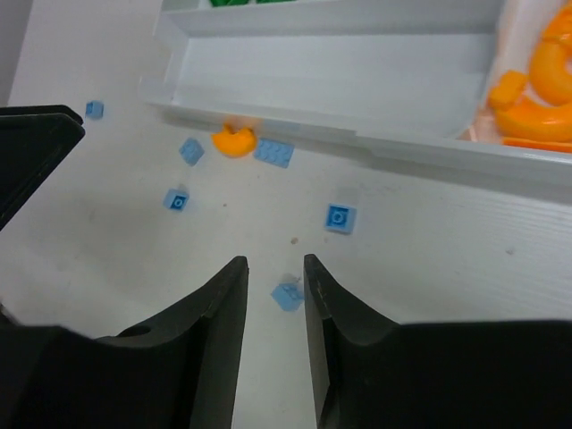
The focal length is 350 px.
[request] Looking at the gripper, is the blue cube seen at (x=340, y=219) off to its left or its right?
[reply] Right.
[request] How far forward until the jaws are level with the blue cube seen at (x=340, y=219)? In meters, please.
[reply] 0.060 m.
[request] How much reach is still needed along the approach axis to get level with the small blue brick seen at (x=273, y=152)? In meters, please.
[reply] 0.122 m.
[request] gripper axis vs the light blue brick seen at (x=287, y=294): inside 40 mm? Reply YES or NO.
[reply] NO.
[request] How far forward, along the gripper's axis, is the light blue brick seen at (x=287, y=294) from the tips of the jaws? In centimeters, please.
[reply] 2.7 cm.
